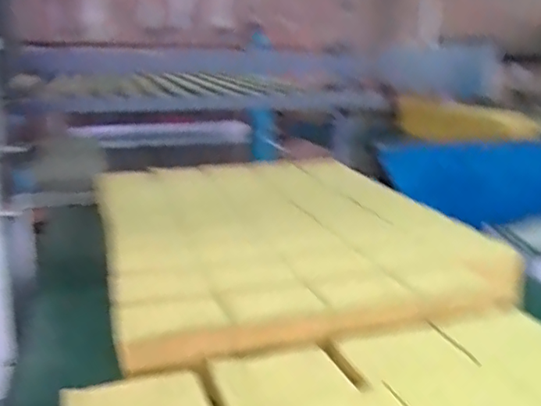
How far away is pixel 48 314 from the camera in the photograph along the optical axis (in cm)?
159.0

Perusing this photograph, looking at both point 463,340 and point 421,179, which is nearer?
point 463,340

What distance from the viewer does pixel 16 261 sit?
4.654 feet

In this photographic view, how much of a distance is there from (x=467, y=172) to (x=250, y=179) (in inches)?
37.49

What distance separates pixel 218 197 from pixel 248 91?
71.2 centimetres

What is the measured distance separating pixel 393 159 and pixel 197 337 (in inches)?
60.51

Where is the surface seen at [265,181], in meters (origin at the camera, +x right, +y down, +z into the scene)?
(-0.016, -0.065, 1.732)

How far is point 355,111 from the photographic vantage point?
240.9 centimetres

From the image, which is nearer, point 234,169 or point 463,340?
point 463,340

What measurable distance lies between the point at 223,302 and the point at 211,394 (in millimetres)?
305

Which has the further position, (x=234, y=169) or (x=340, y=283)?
(x=234, y=169)

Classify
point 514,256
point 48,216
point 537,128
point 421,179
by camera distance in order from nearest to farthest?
1. point 514,256
2. point 48,216
3. point 421,179
4. point 537,128

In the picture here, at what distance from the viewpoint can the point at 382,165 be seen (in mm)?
2196

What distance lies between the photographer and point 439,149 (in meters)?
2.18

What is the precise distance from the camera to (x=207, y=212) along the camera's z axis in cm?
164.4

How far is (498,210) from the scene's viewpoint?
7.430 ft

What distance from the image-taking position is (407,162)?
2203 millimetres

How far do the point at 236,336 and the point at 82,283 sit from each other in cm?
81.1

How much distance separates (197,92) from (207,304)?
52.26 inches

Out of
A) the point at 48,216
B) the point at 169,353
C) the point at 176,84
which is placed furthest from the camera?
the point at 176,84

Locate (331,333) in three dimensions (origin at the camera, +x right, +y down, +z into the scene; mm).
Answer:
(90, 193, 844)

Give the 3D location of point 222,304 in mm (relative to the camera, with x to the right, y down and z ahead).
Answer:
(-81, 173, 987)

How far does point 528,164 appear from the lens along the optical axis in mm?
2195
